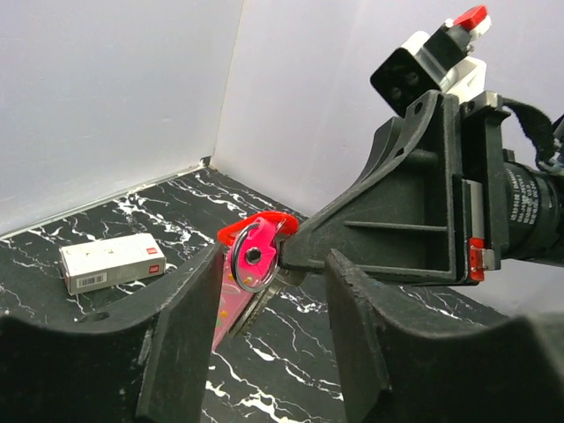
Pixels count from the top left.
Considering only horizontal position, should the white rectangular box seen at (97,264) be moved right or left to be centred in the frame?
Right.

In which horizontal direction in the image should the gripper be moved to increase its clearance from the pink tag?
Right.

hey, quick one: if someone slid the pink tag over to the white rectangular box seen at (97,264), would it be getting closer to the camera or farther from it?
Farther.

